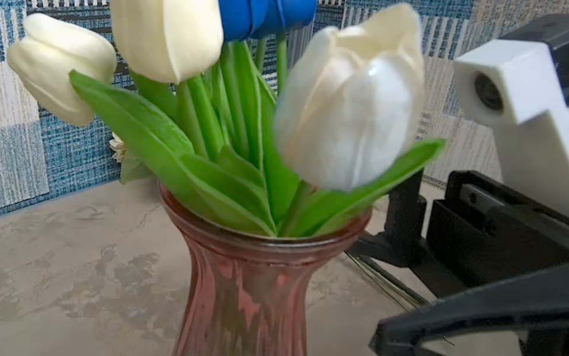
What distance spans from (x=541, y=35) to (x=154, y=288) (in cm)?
36.7

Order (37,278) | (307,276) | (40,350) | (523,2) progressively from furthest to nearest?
1. (523,2)
2. (37,278)
3. (40,350)
4. (307,276)

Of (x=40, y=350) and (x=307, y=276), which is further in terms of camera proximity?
(x=40, y=350)

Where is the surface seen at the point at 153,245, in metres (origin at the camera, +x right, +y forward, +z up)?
(-0.164, 0.469, -0.078)

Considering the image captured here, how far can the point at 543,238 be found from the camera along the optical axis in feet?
0.68

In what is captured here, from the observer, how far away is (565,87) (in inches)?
7.67

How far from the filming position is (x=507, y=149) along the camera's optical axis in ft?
0.75

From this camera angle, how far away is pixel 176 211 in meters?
0.16

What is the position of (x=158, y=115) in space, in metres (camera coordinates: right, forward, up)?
(-0.045, 0.134, 0.021)

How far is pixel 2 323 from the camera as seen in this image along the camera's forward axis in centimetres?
32.8

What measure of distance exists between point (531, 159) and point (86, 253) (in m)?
0.42

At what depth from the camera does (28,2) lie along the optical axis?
0.43 meters

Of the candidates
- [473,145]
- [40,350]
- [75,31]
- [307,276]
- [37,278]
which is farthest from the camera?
[473,145]

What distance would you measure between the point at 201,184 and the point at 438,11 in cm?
70.1

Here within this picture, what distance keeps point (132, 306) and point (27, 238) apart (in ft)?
0.57

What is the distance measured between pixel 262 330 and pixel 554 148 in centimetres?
14.5

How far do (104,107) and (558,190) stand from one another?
20.0cm

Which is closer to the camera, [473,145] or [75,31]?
[75,31]

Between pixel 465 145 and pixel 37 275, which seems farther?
pixel 465 145

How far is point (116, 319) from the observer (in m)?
0.36

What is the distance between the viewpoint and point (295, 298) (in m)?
0.18

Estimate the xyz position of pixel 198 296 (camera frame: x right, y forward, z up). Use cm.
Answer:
(-4.3, 19.2, -5.4)

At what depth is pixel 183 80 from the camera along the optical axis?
0.12 m
